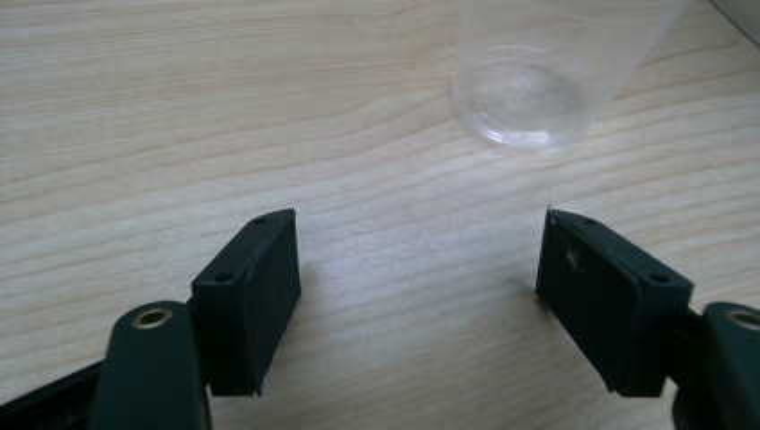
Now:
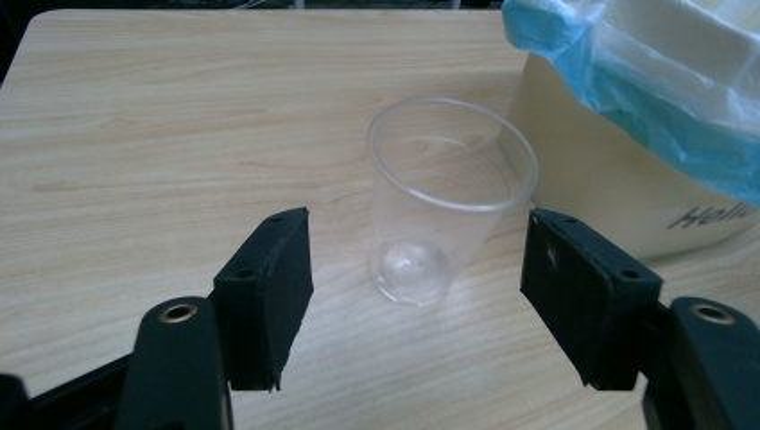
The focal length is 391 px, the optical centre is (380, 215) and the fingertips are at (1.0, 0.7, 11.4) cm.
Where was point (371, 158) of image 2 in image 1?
out of view
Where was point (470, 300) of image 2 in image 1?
[624, 148]
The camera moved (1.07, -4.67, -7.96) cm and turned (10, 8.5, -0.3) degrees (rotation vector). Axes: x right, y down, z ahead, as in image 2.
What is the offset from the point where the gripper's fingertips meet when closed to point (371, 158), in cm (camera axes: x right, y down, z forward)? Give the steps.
Same point in image 1: out of view, so can't triangulate
Estimated depth ≈ 15.7 cm
Right of the camera = (x - centre x) * depth / focal length = (371 - 380) * 15.7 / 391 = -0.4 cm
Down from the camera = (y - centre y) * depth / focal length = (158 - 215) * 15.7 / 391 = -2.3 cm
Offset = (right, down, depth) - fingertips = (-0.4, -2.3, 15.7) - (1.0, 0.7, 11.4) = (-1.4, -3.0, 4.3) cm
Is that point where the fingertips would close? no
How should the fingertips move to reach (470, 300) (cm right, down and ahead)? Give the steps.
Same point in image 1: (624, 148)
Lens distortion: small
Corrected for the turn = (624, 148) rotated by (-10, -8.5, 0.3) degrees = (547, 220)
Shift in y = 220 - 300 = -80 px
Pixels from centre = 220 - 215 = 5 px
Depth = (focal length * move down - pixels from centre * move ahead) / shift = (391 * (-4.67) - 5 * (-7.96)) / (-80) = (-1825.97 - (-39.8)) / (-80) = -1786.17 / (-80) = 22.3 cm
Right of the camera = (x - centre x) * depth / focal length = (470 - 380) * 22.3 / 391 = 5.1 cm
Down from the camera = (y - centre y) * depth / focal length = (300 - 215) * 22.3 / 391 = 4.8 cm
Offset = (right, down, depth) - fingertips = (5.1, 4.8, 22.3) - (1.0, 0.7, 11.4) = (4.1, 4.1, 10.9) cm
Is that point where the fingertips would close? no
